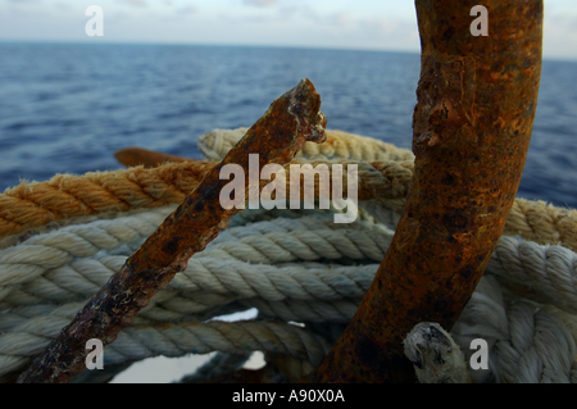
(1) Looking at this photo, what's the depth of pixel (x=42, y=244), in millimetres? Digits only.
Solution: 600
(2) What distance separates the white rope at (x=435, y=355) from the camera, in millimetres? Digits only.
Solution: 420
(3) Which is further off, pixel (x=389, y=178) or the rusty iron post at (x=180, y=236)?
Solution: pixel (x=389, y=178)
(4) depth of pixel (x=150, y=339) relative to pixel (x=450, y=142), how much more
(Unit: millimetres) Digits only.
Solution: 212
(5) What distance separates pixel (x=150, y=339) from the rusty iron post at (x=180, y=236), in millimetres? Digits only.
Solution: 259
